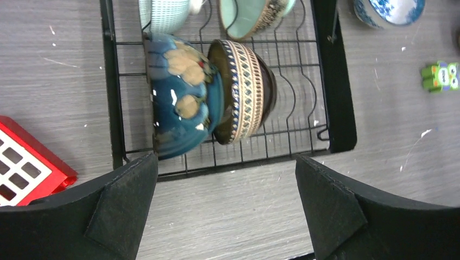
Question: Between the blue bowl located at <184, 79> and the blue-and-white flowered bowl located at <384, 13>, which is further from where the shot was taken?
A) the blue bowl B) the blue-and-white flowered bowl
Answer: B) the blue-and-white flowered bowl

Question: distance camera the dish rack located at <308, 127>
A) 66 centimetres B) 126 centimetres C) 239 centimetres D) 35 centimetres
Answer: D) 35 centimetres

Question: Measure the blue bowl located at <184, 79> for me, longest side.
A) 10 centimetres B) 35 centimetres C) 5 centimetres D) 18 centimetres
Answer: A) 10 centimetres

